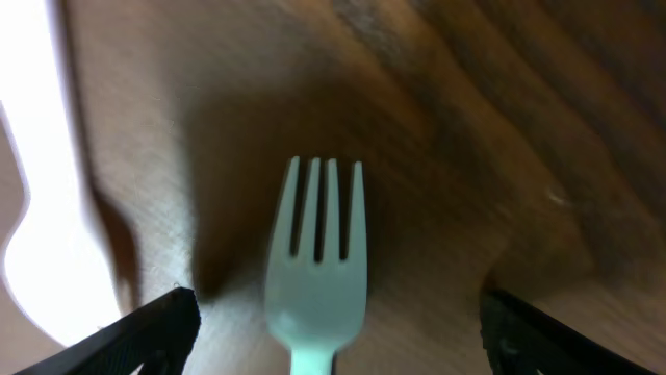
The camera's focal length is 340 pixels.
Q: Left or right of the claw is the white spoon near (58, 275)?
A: Left for the white spoon near (58, 275).
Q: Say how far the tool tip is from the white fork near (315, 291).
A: About 0.6 inches.
